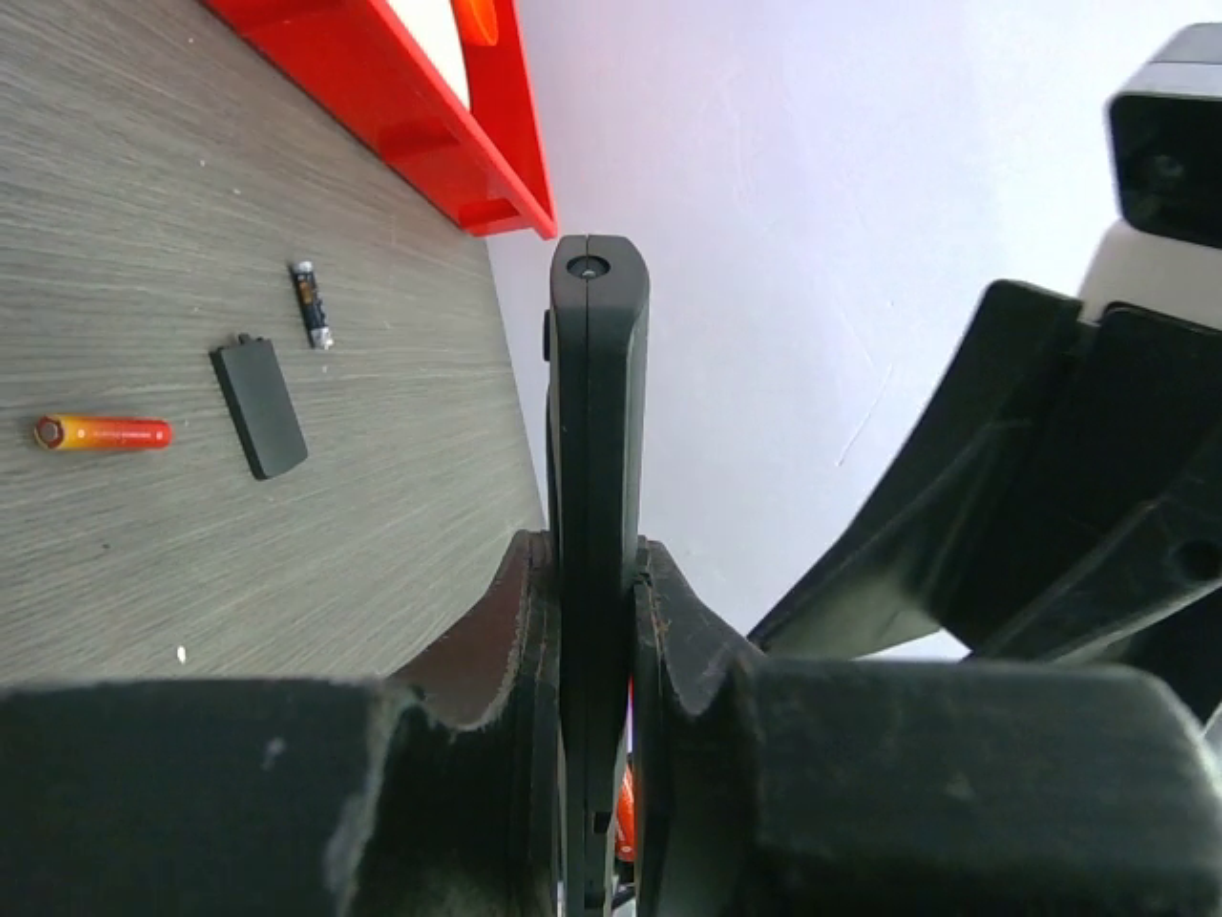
What is the longest dimension of the small black cover at pixel (249, 371)? [cm] Leave out the unit. Answer: 5.9
How far do you reckon the small black cover at pixel (249, 371) is from the battery at pixel (58, 430)? [cm] Leave out the unit. Answer: 10.3
Is the battery at pixel (58, 430) nearer to the camera than the small black cover at pixel (249, 371), or the other way round? Answer: battery
